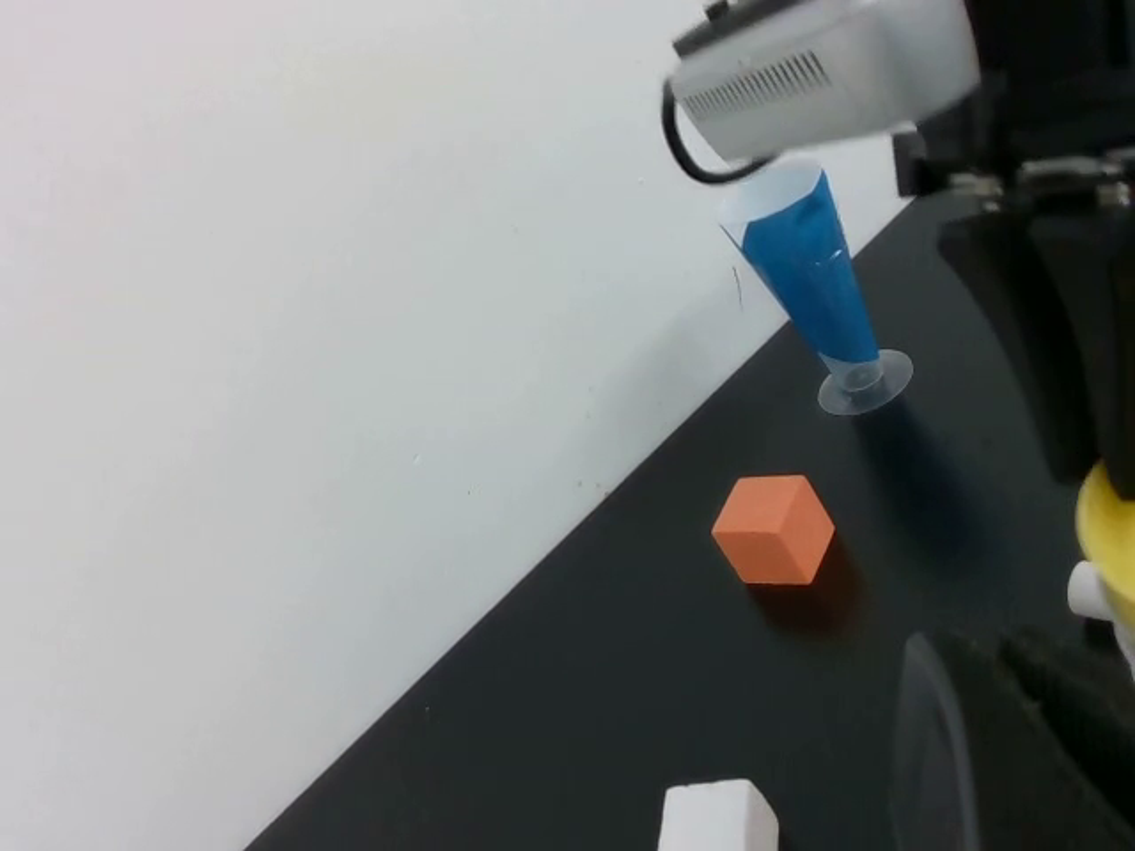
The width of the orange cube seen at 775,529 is 6.2 cm.
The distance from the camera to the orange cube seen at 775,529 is 49.9 cm.
